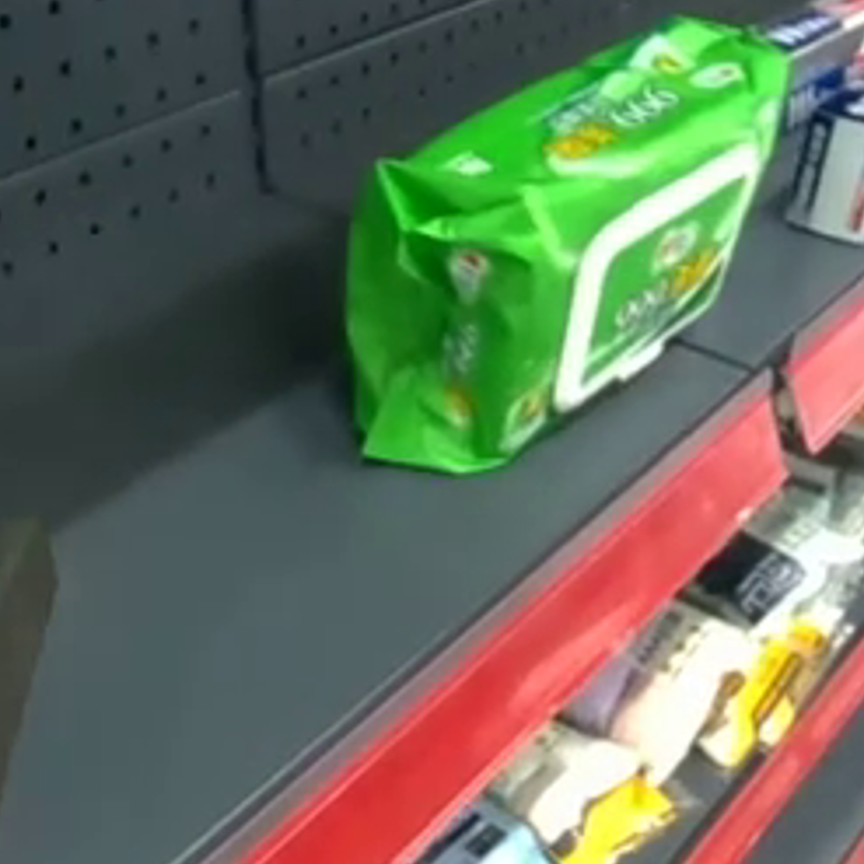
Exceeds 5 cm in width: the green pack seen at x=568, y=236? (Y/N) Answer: Y
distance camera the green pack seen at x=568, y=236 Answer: 36.5 cm
